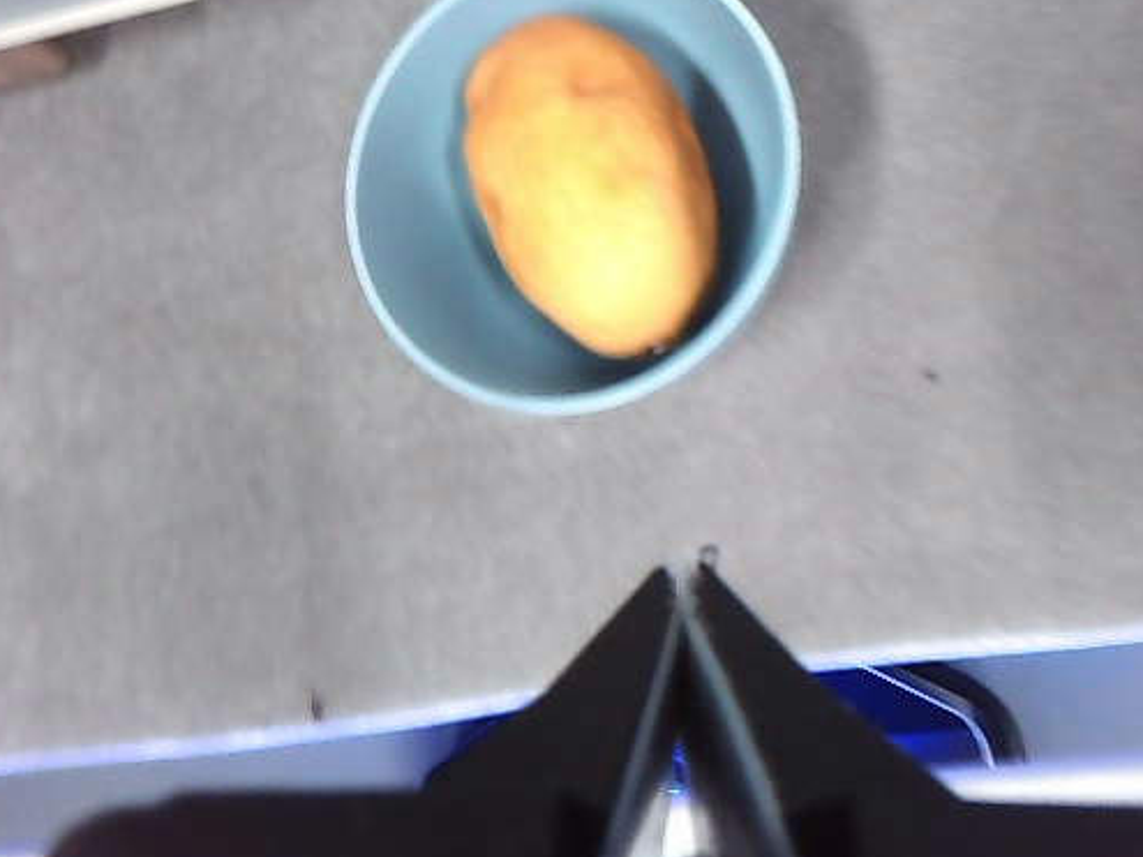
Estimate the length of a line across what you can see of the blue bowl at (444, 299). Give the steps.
Real size ≈ 11.9 cm
Edges: (347, 176), (797, 176)
Size in pixels = 797 - 347 = 450 px
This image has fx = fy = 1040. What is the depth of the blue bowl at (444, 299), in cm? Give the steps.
Depth = focal length × real size / size in pixels = 1040 × 11.9 / 450 = 27.5 cm
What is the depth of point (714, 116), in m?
0.29
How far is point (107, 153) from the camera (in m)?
0.37
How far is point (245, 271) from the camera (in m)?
0.35
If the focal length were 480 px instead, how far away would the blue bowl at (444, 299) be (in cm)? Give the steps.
Depth = focal length × real size / size in pixels = 480 × 11.9 / 450 = 12.7 cm
